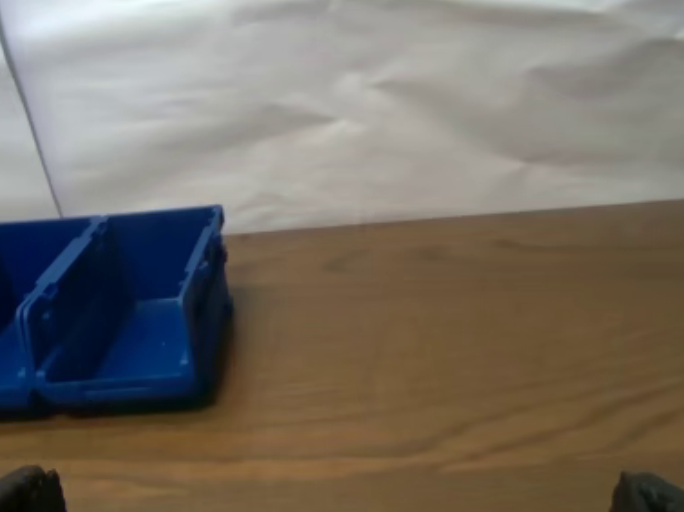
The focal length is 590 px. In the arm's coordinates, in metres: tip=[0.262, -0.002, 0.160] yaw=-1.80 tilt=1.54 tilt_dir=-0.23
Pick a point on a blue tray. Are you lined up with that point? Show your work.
Blue tray: at (62, 321)
Spot straight below the gripper: below the picture
Error right in the picture ≈ -0.195 m
Error up in the picture ≈ 0.247 m
Picture right, in the arm's axes = (cos(yaw), sin(yaw)) = (cos(-1.80), sin(-1.80)) = (-0.227, -0.974)
Picture up, in the arm's axes = (-sin(yaw), cos(yaw)) = (0.974, -0.227)
Move = error right × picture right + error up × picture up = -0.195 × (-0.227, -0.974) + 0.247 × (0.974, -0.227) = (0.285, 0.134) m
Goal = tip + move = (0.262, -0.002) + (0.285, 0.134) = (0.547, 0.132) m
Distance to move = √(0.285² + 0.134²) = 0.315 m
Lined up (within 0.02 m)? 0.315 ≥ 0.02, so no
